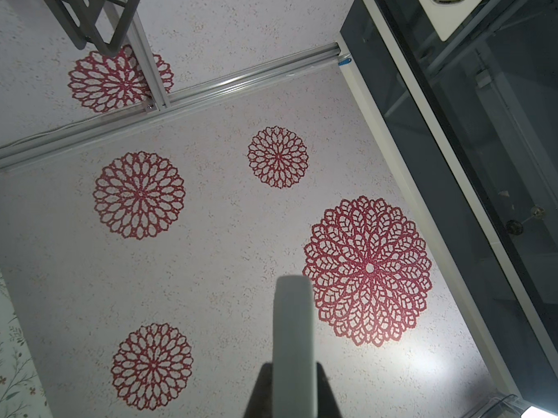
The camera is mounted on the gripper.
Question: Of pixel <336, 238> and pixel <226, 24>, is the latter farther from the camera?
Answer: No

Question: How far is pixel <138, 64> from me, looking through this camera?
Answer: 60.8 cm

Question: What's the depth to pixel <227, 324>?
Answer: 65.7 cm

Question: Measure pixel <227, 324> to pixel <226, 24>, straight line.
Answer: 63.6 cm

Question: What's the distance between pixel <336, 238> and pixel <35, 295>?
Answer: 70.4 cm

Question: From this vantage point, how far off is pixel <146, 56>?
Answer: 56.0 cm

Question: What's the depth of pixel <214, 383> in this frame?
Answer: 62.6 cm

